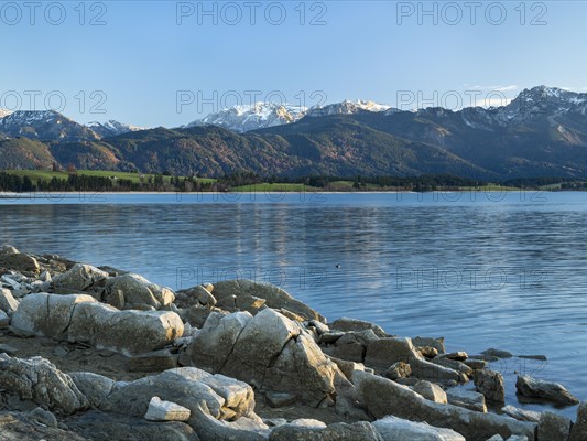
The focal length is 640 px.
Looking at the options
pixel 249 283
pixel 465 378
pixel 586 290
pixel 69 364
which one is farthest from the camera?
pixel 586 290

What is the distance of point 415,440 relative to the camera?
1056 cm

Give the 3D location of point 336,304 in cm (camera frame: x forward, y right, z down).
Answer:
(3338, 222, 436)

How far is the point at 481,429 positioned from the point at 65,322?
36.6 ft

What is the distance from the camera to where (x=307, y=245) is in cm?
6428

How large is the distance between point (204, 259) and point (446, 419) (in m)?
40.4

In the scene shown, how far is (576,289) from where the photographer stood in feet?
123

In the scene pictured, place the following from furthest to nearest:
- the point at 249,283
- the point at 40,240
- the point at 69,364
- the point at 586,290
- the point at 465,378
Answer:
the point at 40,240
the point at 586,290
the point at 249,283
the point at 465,378
the point at 69,364

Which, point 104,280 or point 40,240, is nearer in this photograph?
point 104,280

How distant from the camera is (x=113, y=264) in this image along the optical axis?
50.0 meters

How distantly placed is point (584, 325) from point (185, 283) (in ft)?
74.9

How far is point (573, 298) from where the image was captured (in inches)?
1371

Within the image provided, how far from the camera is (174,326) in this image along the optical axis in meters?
17.4

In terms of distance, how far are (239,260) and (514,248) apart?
27.1 m

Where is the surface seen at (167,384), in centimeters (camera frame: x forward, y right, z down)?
(1163, -227, 296)

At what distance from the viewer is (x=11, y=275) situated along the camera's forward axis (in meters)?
27.7

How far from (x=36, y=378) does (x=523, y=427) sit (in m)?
9.90

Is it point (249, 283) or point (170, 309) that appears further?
point (249, 283)

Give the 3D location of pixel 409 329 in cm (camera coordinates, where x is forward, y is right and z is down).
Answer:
(2770, 495, 465)

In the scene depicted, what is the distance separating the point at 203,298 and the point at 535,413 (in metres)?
13.8

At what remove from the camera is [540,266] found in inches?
1910

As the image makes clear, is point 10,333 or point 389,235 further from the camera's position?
point 389,235

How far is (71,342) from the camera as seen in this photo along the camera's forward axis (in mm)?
17383
